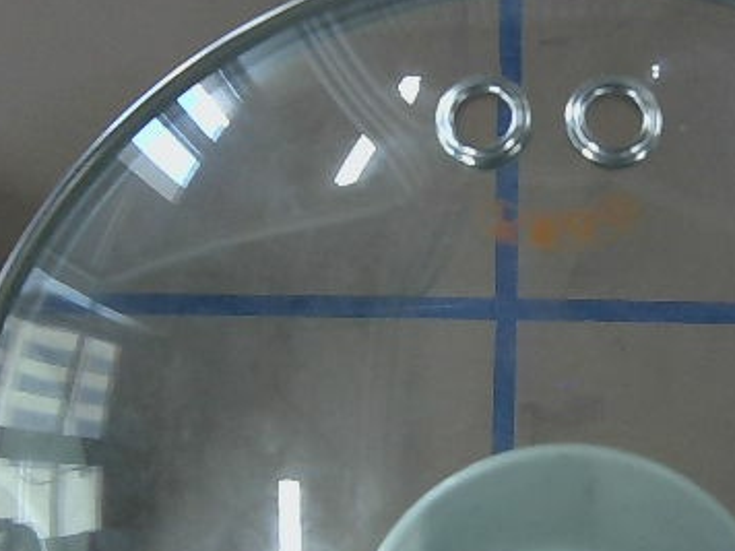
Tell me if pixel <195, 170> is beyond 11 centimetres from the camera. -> yes
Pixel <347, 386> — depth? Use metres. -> 0.380
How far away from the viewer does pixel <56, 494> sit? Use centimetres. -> 23.0
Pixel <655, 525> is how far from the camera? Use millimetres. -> 148
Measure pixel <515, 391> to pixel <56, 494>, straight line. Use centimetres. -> 24.9
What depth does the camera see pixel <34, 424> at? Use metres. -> 0.225
